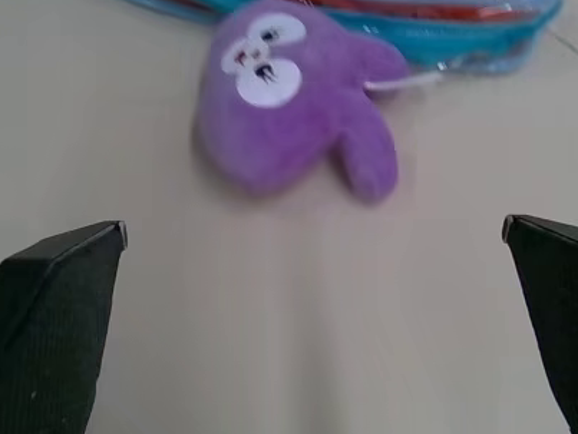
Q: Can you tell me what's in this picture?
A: A purple plush toy with cartoon eyes lies on a pale surface beside a shiny blue item with some red in it, with two dark gripper fingers at the sides.
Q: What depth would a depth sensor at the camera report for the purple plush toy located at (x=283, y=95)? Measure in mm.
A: 209
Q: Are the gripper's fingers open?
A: Yes, they're apart.
